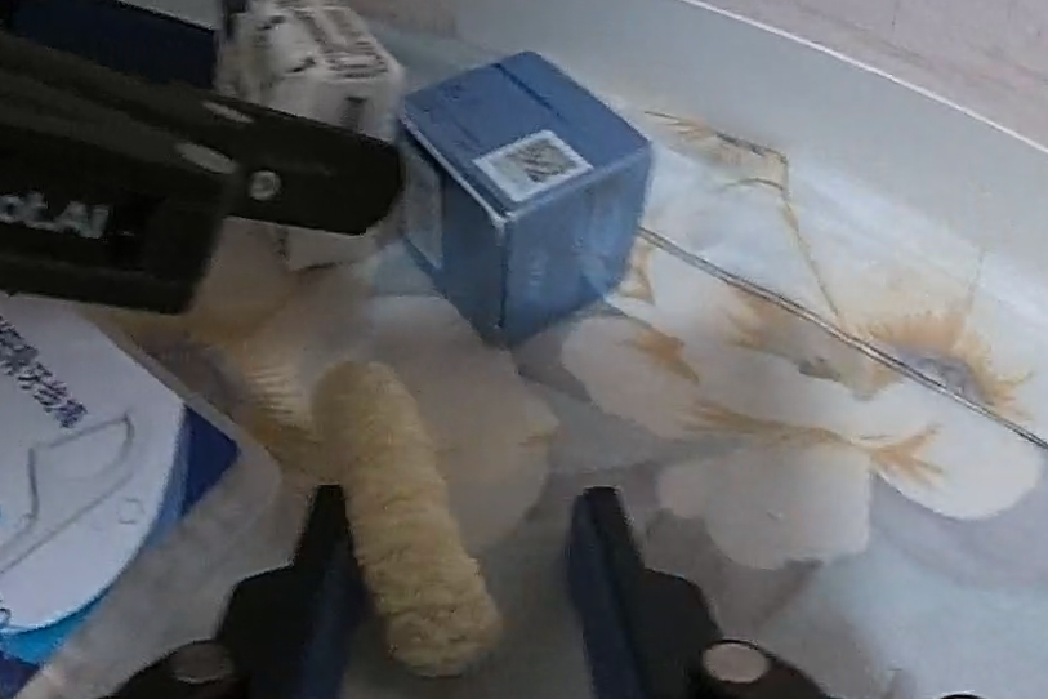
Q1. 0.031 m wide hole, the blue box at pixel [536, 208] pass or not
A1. No

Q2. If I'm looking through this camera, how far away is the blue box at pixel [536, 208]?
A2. About 14.5 cm

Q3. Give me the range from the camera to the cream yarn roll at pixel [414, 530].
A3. About 12.1 cm

